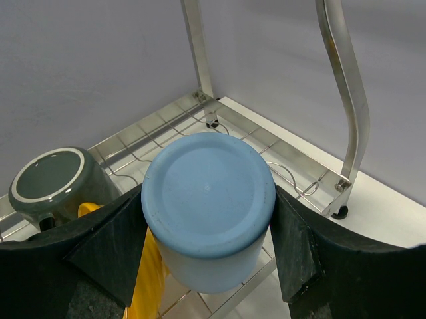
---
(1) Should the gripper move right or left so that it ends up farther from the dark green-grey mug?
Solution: right
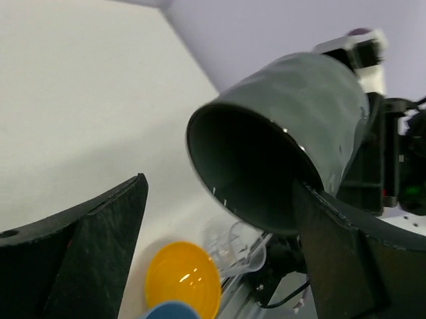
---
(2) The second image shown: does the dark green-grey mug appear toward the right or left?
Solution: right
